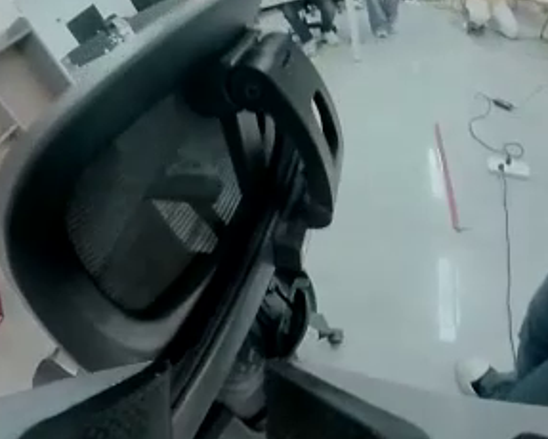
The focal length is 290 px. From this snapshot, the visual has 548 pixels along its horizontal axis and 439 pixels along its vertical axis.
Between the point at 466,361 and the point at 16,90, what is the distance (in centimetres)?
187.3

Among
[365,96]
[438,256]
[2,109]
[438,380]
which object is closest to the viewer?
[2,109]

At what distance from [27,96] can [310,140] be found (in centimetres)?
111.8

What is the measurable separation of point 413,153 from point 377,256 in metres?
0.738

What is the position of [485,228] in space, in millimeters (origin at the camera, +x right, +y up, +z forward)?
(1003, -40, 1264)

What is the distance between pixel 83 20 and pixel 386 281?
395.5 centimetres

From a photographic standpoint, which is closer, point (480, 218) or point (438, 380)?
point (438, 380)

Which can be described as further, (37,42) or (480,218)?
(480,218)

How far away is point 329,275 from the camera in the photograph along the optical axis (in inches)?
51.94

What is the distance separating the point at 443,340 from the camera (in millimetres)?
1029

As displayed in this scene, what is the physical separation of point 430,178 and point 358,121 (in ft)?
2.275

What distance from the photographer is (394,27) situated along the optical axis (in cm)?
284.4

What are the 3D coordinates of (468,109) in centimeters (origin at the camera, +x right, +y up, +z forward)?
(133.8, 72.4, 177.8)

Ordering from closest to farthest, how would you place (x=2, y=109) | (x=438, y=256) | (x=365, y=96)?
(x=2, y=109) < (x=438, y=256) < (x=365, y=96)

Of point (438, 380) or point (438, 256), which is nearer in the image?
point (438, 380)

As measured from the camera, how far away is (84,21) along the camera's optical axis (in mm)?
2534

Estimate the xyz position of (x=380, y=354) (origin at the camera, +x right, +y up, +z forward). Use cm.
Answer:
(42.3, -51.1, 105.7)

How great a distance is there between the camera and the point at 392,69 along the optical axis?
2.311 metres

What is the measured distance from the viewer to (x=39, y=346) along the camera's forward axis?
1.734ft

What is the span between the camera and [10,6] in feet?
1.986

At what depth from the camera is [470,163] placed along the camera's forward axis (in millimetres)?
1514

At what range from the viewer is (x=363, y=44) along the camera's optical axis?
2.743m

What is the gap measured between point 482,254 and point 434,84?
1.473m
